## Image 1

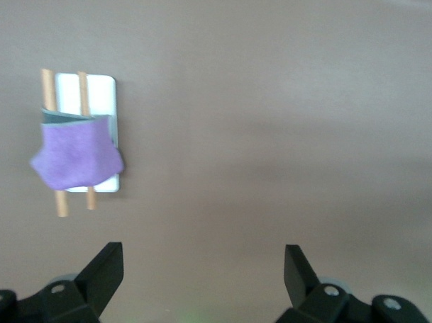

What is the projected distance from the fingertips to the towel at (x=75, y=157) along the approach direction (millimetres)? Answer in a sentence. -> It's 289mm.
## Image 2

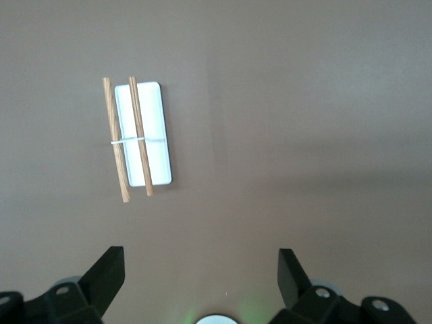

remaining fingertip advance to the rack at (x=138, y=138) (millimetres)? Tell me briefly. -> The rack at (x=138, y=138): 367mm.
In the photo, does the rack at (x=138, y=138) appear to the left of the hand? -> Yes
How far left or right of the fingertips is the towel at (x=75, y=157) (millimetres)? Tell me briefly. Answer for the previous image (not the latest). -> Around 231mm left.
